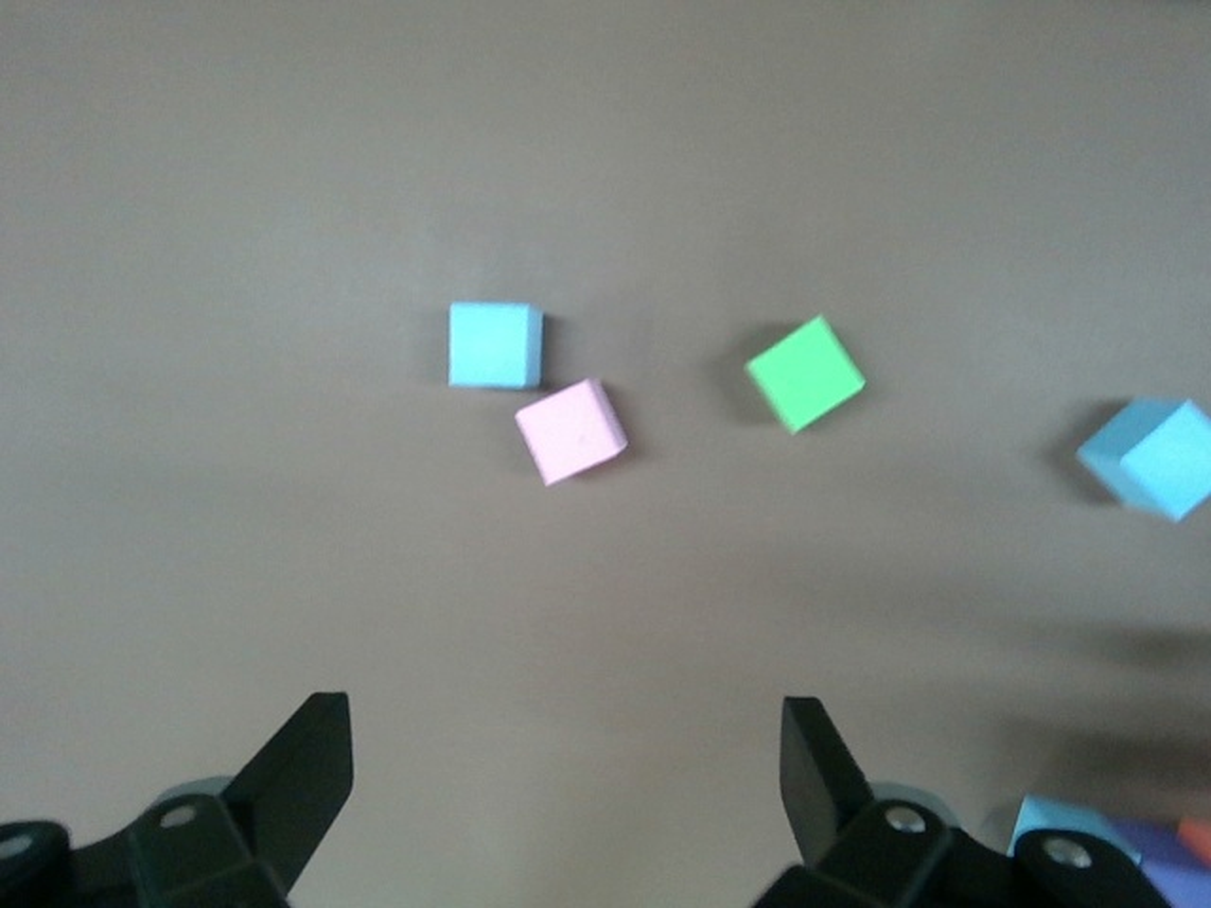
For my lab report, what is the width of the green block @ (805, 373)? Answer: around 2.5in
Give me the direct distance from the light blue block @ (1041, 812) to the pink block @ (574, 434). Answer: around 19.4in
